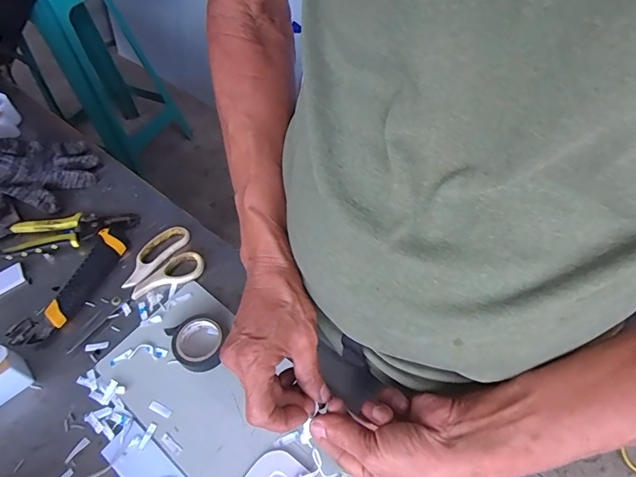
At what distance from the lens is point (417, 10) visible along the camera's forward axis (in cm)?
17.8

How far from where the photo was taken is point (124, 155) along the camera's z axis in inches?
66.65

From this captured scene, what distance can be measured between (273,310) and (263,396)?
6.4 cm

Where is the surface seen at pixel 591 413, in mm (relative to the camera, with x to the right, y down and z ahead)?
(173, 111, 269)

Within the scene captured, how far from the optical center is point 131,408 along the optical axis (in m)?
0.423

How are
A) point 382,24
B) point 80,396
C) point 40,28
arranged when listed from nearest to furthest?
point 382,24
point 80,396
point 40,28

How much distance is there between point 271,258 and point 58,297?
1.004 feet

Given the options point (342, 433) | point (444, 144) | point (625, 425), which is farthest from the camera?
point (342, 433)

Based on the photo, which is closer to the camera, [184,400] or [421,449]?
[421,449]

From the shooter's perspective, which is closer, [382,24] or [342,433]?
[382,24]

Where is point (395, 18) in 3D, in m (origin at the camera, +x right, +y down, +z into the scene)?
(0.035, -0.099, 0.190)

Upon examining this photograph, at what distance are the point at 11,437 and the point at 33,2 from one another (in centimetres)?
127.7

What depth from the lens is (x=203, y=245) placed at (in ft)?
1.784

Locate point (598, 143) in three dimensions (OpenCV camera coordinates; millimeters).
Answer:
(116, -39, 176)

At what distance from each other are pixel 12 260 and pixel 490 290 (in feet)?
1.861

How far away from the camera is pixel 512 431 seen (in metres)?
0.284

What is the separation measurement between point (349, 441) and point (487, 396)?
109 millimetres

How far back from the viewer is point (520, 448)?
0.278m

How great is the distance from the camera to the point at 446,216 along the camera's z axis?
238mm

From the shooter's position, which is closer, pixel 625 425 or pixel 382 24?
pixel 382 24

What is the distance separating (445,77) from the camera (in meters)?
0.198

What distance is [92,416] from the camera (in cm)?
42.1

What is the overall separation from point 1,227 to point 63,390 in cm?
27.2
